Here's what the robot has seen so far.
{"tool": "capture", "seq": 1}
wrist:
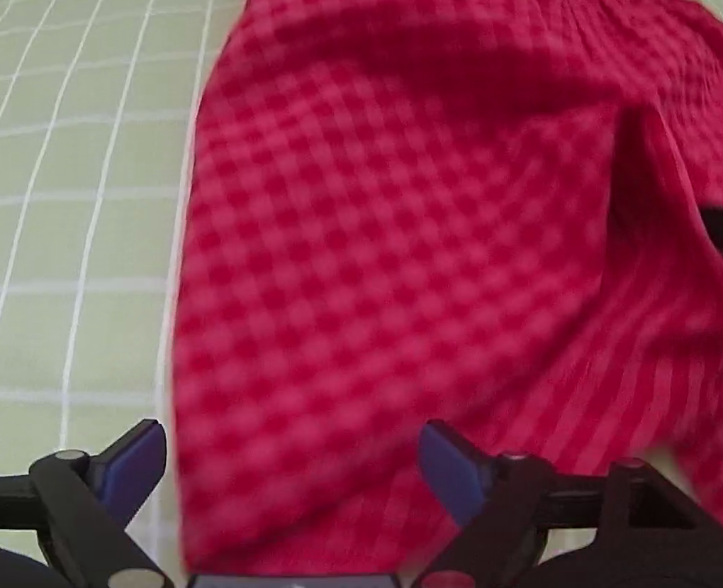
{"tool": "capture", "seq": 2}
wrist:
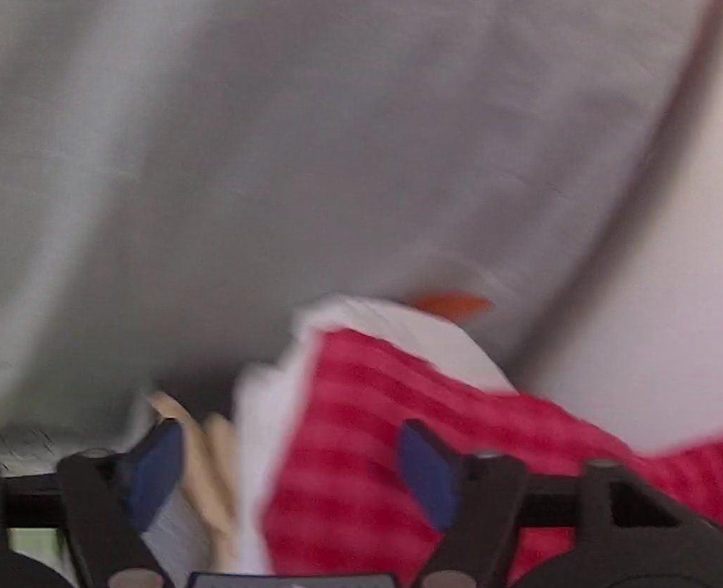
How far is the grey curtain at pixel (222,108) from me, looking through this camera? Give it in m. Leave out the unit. 0.230
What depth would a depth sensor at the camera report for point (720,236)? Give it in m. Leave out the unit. 0.260
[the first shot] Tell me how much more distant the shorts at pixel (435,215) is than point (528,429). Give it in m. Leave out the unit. 0.029
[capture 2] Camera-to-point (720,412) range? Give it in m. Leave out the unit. 0.259
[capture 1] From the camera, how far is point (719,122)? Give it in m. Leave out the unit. 0.288
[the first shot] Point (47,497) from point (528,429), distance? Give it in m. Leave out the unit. 0.166
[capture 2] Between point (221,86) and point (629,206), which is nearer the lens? point (221,86)
